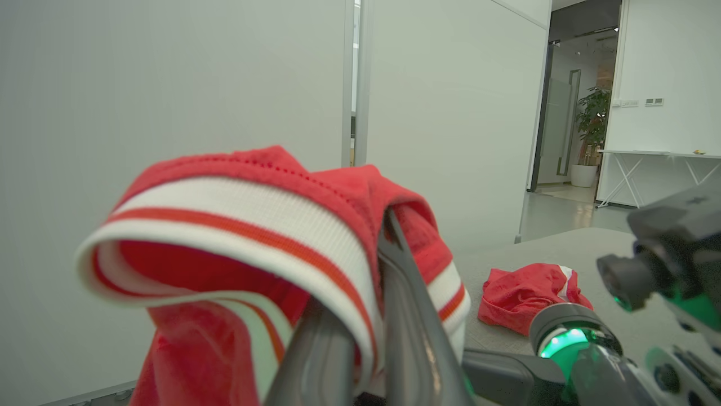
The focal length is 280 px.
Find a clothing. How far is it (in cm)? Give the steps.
Location: (524, 291)
Edges: (479, 306), (580, 292)
Apparent size = sqrt((580 - 479)**2 + (306 - 292)**2) = 102 px
Real size ~ 16.9 cm
Distance = focal length * real size / apparent size = 280 * 16.9 / 102 = 46.4 cm
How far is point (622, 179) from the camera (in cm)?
312.0
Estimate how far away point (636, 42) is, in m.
2.795
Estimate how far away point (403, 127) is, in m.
0.913
